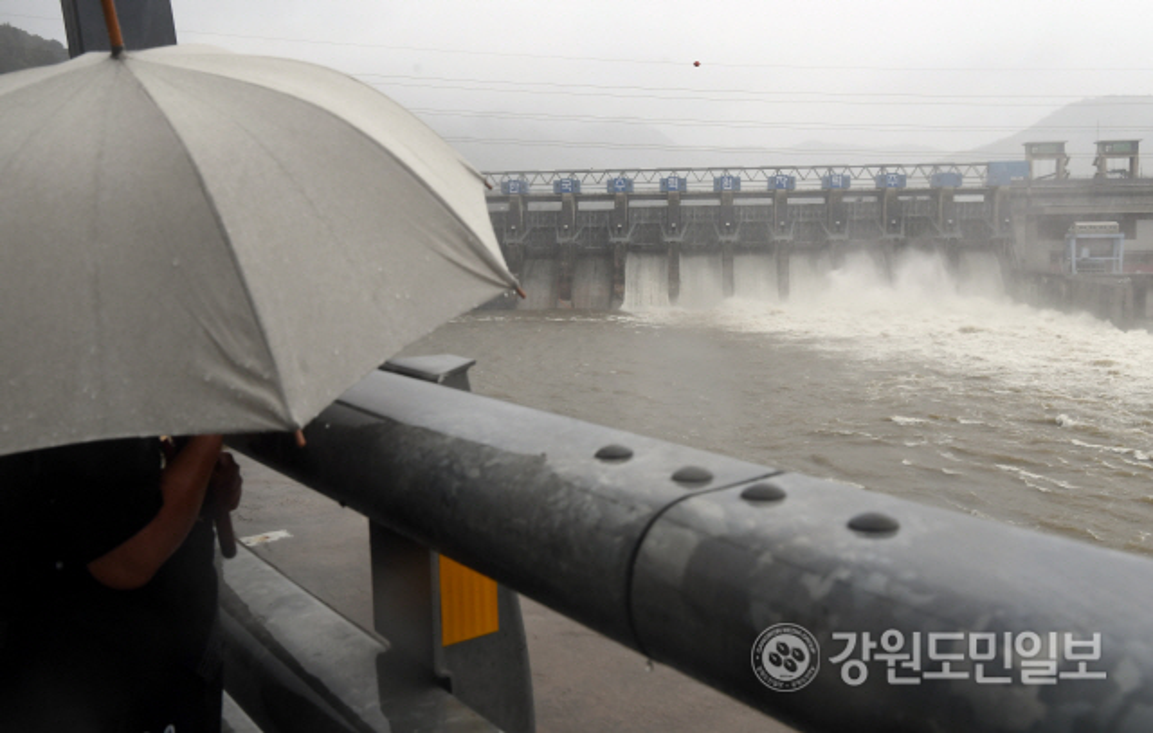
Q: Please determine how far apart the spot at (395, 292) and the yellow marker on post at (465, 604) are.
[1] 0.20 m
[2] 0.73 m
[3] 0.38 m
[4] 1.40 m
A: [2] 0.73 m
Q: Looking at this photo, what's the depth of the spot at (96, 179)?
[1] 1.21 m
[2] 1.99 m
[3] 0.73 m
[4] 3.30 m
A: [2] 1.99 m
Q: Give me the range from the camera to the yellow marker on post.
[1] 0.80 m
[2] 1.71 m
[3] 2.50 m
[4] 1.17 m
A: [3] 2.50 m
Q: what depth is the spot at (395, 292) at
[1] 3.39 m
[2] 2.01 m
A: [2] 2.01 m
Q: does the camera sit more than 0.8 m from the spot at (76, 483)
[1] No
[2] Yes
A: [2] Yes
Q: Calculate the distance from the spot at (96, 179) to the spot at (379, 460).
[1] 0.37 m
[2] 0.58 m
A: [2] 0.58 m
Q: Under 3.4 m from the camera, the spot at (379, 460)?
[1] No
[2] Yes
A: [2] Yes
